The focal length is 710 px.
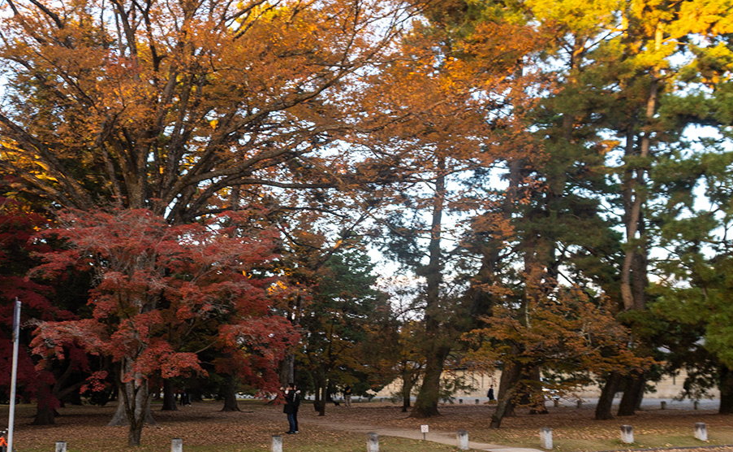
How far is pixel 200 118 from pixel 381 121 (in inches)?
192

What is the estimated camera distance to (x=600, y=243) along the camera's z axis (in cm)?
2584

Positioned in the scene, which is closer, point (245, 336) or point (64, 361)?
point (245, 336)

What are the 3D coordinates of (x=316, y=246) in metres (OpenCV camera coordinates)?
(-1.54, 0.61, 21.27)

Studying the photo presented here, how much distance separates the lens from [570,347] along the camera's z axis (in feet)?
67.8

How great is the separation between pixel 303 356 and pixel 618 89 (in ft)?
52.1

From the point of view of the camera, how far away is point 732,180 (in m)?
23.1

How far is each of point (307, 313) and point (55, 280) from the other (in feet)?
37.6

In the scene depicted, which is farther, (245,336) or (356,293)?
(356,293)

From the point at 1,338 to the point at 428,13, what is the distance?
15.3 meters

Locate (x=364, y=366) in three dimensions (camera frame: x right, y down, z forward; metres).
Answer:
(-0.19, 5.41, 28.18)

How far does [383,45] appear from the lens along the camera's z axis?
16.5 metres

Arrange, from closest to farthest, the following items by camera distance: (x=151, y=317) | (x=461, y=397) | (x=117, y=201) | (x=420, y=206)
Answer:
(x=151, y=317), (x=117, y=201), (x=420, y=206), (x=461, y=397)

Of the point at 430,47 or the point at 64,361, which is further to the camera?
the point at 64,361

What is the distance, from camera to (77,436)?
55.3 feet

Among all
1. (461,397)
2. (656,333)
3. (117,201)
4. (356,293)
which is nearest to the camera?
(117,201)

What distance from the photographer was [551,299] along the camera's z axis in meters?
22.1

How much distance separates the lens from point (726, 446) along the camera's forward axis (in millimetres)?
19425

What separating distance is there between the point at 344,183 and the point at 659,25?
13280 mm

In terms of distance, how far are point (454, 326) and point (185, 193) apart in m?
11.7

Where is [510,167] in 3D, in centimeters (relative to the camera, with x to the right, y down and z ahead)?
(508, -213, 2669)

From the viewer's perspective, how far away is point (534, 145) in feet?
83.0

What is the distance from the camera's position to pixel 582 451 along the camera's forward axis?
713 inches
